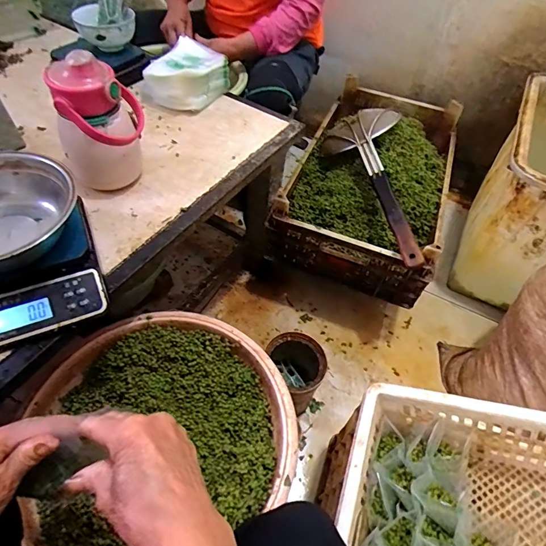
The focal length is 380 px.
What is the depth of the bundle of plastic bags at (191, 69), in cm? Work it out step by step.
Endpoints: (142, 73), (229, 73)
True span ≈ 18.3 cm
Apparent span = 229 - 142 = 87 px
Depth = focal length × true span / apparent span = 380 × 18.3 / 87 = 79.9 cm
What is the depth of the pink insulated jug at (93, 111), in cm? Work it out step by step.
Endpoints: (80, 49), (118, 190)
True span ≈ 22.1 cm
Apparent span = √((118 - 80)² + (190 - 49)²) = 146 px
Depth = focal length × true span / apparent span = 380 × 22.1 / 146 = 57.5 cm
